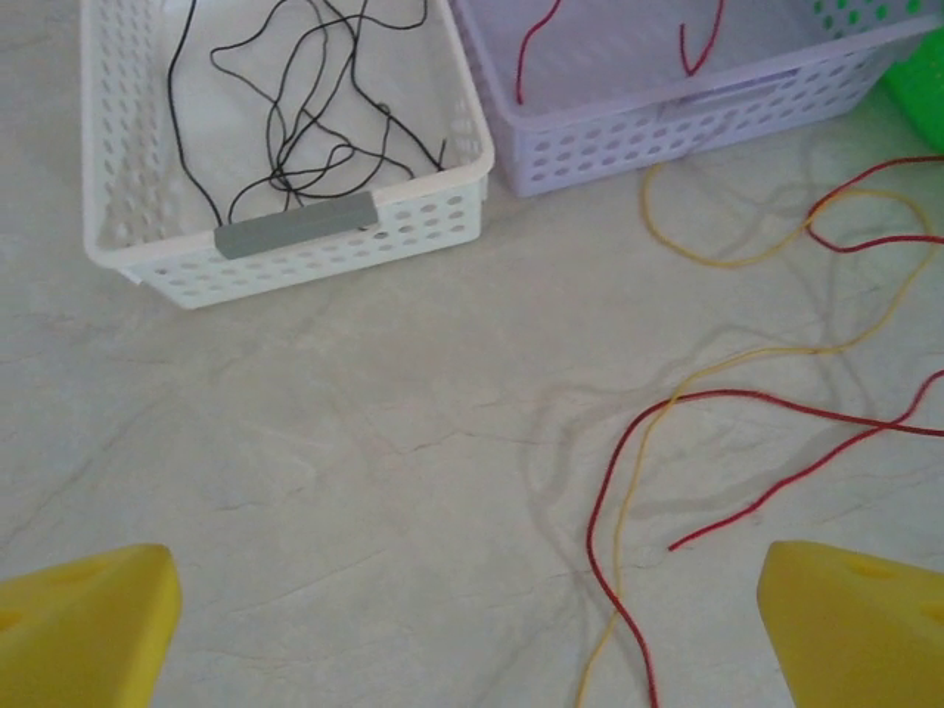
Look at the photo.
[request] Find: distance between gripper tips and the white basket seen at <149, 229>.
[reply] About 332 millimeters.
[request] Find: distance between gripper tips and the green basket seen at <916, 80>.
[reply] About 436 millimeters.
